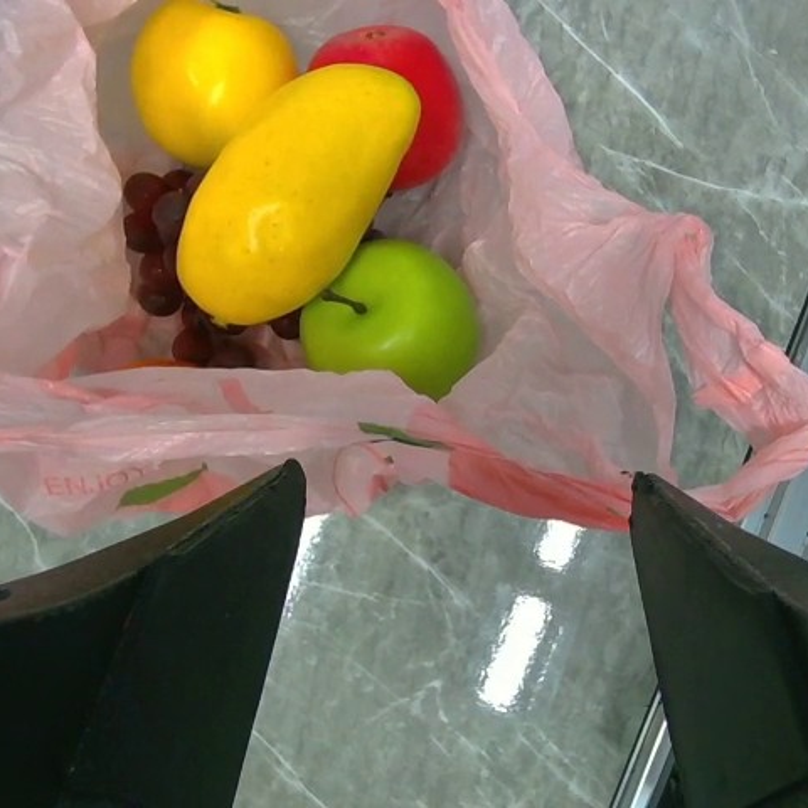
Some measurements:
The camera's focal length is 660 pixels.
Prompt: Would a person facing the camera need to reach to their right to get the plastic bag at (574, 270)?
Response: No.

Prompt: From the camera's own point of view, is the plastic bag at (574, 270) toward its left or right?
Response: Right.

